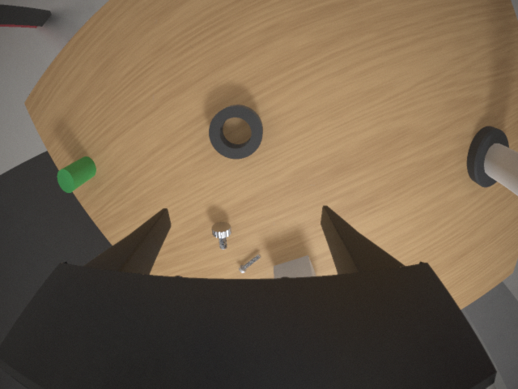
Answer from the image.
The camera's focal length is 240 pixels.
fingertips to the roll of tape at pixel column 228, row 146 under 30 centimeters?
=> yes
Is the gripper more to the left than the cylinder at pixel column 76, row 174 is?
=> no
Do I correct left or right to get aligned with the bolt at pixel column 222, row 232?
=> left
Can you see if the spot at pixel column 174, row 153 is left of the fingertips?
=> yes
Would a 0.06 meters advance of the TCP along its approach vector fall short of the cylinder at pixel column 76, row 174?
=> yes
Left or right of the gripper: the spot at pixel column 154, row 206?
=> left
